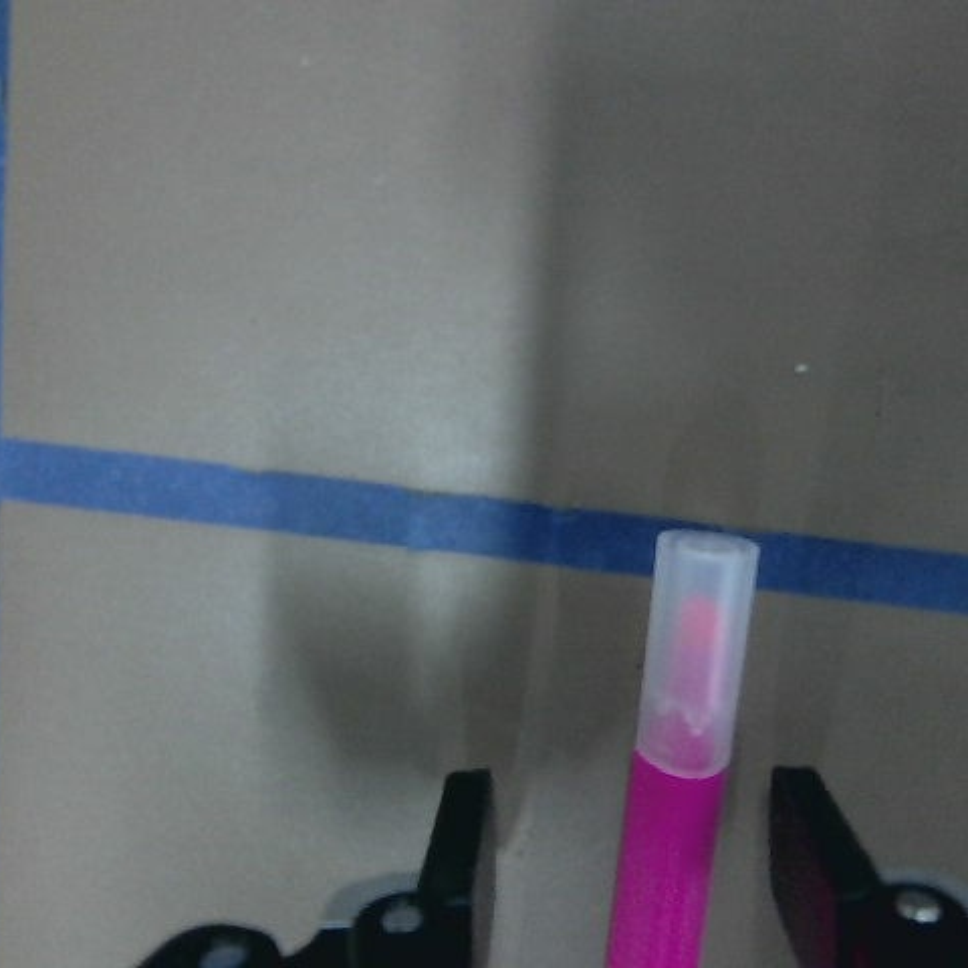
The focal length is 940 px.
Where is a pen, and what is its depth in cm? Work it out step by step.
Position in the image: (702, 589)
Opposite edges: (636, 746), (728, 758)
Size in the image = √((728 − 636)² + (758 − 746)²) = 93 px
Actual size ≈ 1.4 cm
Distance = focal length × actual size ÷ size in the image = 940 × 1.4 ÷ 93 = 14.2 cm
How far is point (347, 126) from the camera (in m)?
0.14
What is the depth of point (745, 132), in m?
0.14
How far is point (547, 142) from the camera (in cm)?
13.9
